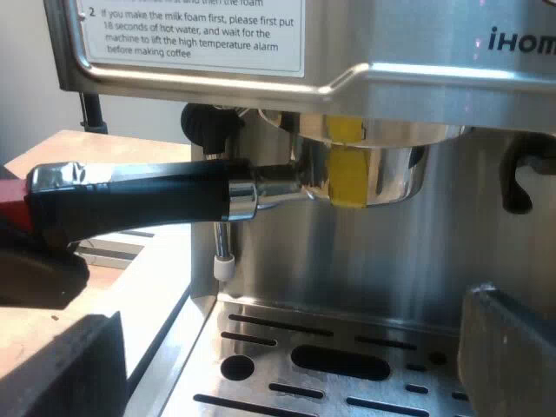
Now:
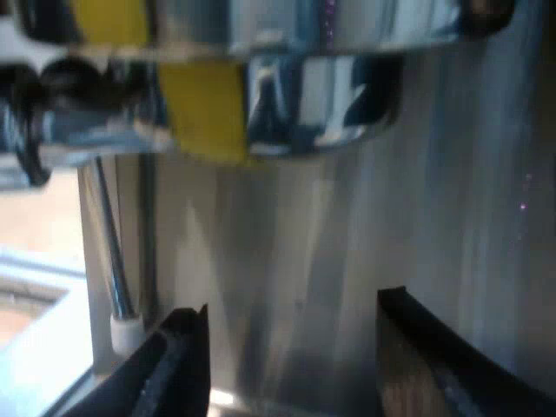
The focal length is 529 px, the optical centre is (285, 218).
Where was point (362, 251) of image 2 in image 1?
[386, 214]
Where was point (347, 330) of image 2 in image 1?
[373, 262]
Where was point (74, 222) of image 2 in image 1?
hidden
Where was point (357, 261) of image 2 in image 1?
[382, 220]
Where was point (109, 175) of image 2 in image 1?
hidden
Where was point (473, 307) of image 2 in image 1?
[450, 245]
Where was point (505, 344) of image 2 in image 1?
[468, 266]
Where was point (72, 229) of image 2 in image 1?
hidden
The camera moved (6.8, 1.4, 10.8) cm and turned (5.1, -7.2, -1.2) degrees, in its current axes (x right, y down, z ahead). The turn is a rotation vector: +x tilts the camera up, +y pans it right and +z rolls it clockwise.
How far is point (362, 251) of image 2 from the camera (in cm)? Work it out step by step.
Same point in image 1: (386, 214)
Lens distortion: small
Corrected for the turn = (386, 214) rotated by (-5.1, 7.2, 1.2) degrees = (457, 265)
Shift in x = 457 - 362 = 95 px
Pixels from centre = 457 - 285 = 172 px
Depth = (focal length * move right - pixels from centre * move ahead) / shift = (529 * 6.8 - 172 * 10.8) / 95 = (3597.2 - 1857.6) / 95 = 1739.6 / 95 = 18.3 cm
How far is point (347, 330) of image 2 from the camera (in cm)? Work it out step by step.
Same point in image 1: (373, 262)
Lens distortion: small
Corrected for the turn = (373, 262) rotated by (-5.1, 7.2, 1.2) degrees = (443, 315)
Shift in x = 443 - 347 = 96 px
Pixels from centre = 443 - 285 = 158 px
Depth = (focal length * move right - pixels from centre * move ahead) / shift = (529 * 6.8 - 158 * 10.8) / 96 = (3597.2 - 1706.4) / 96 = 1890.8 / 96 = 19.7 cm
